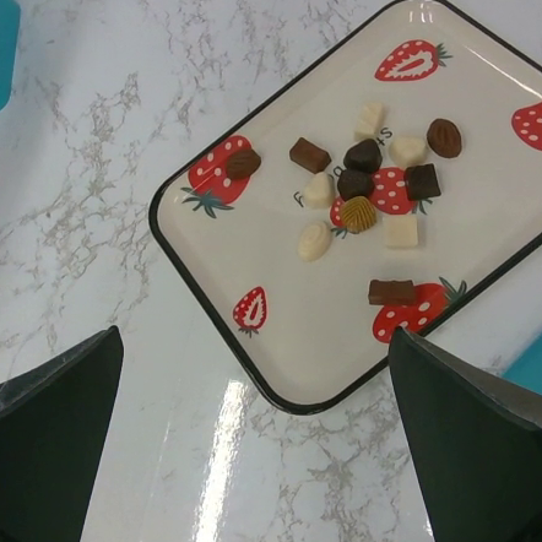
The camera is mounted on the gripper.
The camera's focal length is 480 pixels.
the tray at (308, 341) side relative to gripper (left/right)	Right
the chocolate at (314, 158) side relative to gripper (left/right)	Right
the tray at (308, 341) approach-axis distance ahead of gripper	136 mm
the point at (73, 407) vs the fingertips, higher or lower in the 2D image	Lower
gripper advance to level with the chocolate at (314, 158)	282 mm
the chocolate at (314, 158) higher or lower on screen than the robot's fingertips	Higher
